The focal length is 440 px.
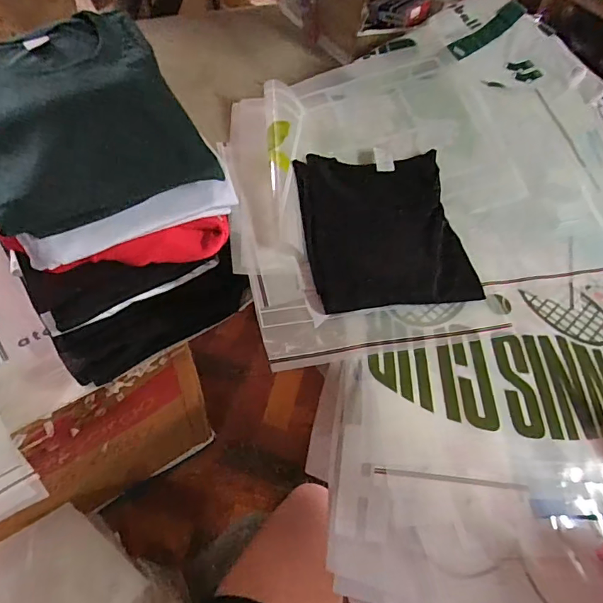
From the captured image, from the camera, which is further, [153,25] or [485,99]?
[153,25]

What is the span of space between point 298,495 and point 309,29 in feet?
2.770

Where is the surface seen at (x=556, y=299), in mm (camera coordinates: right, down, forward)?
(314, -3, 542)

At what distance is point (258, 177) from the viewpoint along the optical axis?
0.586 meters

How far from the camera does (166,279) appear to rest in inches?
20.91

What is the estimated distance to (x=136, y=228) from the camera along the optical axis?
0.444m

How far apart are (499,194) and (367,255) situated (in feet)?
0.781

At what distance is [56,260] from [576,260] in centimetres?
62.2

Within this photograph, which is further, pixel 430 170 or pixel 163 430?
pixel 163 430

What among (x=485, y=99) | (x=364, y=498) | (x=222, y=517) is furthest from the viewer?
(x=222, y=517)

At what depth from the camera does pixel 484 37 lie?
750mm

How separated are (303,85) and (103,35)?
0.948 ft

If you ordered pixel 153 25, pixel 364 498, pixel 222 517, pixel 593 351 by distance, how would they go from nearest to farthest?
pixel 364 498
pixel 593 351
pixel 153 25
pixel 222 517

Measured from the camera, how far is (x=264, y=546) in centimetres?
56.2

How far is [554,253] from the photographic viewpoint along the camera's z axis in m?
0.593

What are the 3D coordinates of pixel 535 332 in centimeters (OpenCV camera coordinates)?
(26.6, 3.6, 50.0)

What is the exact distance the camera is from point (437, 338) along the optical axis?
481mm

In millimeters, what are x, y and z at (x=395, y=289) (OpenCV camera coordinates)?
(109, -14, 514)

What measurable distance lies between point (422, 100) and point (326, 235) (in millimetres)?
299

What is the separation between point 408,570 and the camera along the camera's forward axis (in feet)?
1.234

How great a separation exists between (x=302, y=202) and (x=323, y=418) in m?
0.268

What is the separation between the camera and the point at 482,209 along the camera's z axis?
62.0 cm

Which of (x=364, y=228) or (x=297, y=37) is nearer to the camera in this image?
(x=364, y=228)
